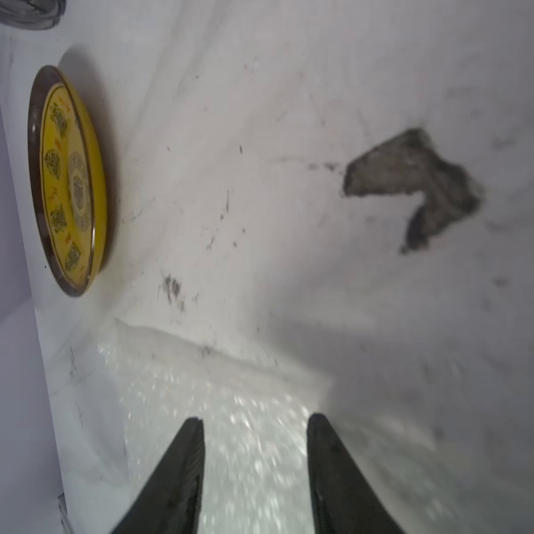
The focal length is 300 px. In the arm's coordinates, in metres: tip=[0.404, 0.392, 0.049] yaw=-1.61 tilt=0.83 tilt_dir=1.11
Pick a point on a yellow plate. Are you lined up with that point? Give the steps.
Yellow plate: at (65, 162)
Going straight down, the gripper lands at: (303, 400)
Gap right in the picture ≈ -0.229 m
Gap up in the picture ≈ 0.104 m
Picture right, in the arm's axes = (cos(yaw), sin(yaw)) = (cos(-1.61), sin(-1.61)) = (-0.039, -0.999)
Picture up, in the arm's axes = (-sin(yaw), cos(yaw)) = (0.999, -0.039)
Move = gap right · picture right + gap up · picture up = -0.229 · (-0.039, -0.999) + 0.104 · (0.999, -0.039) = (0.113, 0.225) m
New position = tip + move = (0.404, 0.392) + (0.113, 0.225) = (0.517, 0.617) m
Length of the move = √(0.113² + 0.225²) = 0.252 m
Lined up (within 0.02 m)? 0.252 ≥ 0.02, so no
